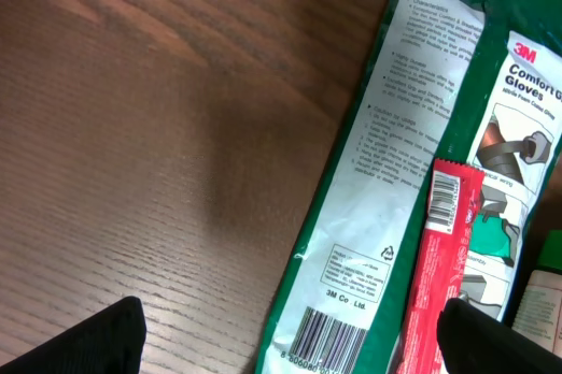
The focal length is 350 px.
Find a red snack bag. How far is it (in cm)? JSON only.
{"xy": [457, 178], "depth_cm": 19.6}
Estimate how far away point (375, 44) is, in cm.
19.8
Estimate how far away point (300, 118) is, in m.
0.201
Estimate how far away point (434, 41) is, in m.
0.196
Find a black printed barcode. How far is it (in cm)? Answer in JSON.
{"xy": [327, 342], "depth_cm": 19.1}
